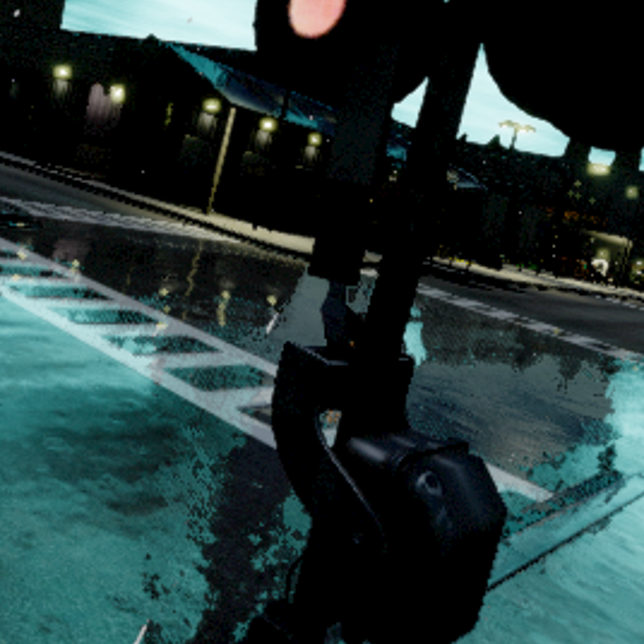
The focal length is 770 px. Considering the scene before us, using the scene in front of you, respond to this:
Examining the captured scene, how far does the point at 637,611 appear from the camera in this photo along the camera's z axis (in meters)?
6.67

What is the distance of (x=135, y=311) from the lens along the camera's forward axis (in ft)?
43.8

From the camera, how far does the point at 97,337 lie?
1102cm

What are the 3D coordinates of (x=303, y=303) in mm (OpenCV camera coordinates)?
(-522, -551, 19103)

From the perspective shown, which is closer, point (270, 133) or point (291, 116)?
point (291, 116)

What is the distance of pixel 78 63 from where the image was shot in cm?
4184

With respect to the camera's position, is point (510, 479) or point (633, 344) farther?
point (633, 344)

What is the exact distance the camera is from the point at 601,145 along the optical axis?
312cm

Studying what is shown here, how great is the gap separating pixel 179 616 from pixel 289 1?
3.88 metres

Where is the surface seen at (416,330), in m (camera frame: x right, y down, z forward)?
(2.28, 0.08, 19.73)

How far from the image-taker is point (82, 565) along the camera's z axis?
5.40 meters

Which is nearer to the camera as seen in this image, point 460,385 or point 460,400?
point 460,400

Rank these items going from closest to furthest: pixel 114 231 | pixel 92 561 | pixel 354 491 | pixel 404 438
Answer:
pixel 354 491
pixel 404 438
pixel 92 561
pixel 114 231

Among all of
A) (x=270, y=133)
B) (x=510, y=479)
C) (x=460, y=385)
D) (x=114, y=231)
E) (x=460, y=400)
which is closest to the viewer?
(x=510, y=479)

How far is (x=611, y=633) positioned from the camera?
6169 millimetres

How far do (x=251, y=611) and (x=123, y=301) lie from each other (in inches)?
363

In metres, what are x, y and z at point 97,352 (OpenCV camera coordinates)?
(-3.08, 0.36, 10.33)

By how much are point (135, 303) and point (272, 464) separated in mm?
6668

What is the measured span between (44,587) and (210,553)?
1.38 metres

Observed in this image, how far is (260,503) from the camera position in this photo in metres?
7.21

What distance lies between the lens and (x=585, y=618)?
20.6 ft

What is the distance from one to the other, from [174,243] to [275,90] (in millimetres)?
22641

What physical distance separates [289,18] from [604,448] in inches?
434
